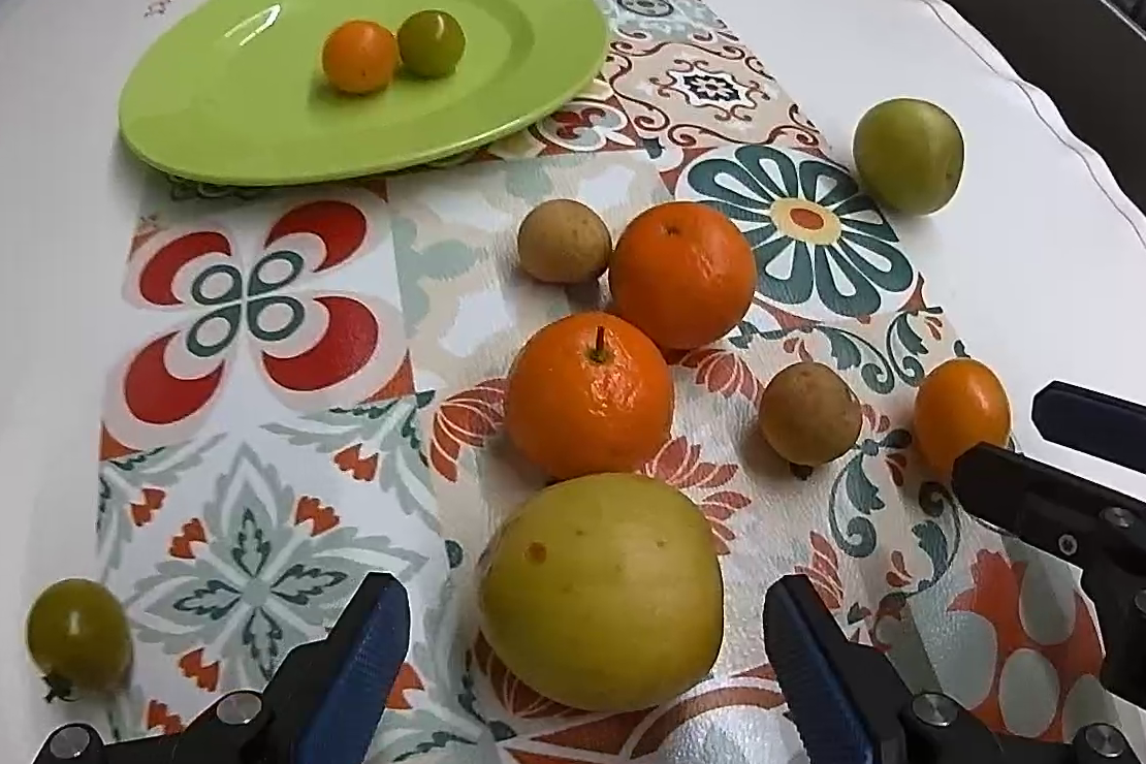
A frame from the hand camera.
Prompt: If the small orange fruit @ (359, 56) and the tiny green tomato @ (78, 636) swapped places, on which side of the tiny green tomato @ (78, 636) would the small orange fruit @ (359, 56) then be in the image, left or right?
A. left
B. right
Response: A. left

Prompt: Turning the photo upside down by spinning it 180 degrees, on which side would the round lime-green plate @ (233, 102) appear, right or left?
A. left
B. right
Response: B. right

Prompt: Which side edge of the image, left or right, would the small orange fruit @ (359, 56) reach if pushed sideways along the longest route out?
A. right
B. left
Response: A. right

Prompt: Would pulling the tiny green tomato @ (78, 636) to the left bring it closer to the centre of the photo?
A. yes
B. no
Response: B. no

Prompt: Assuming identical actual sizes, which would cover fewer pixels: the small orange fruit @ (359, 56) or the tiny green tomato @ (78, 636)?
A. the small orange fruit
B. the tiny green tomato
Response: A. the small orange fruit

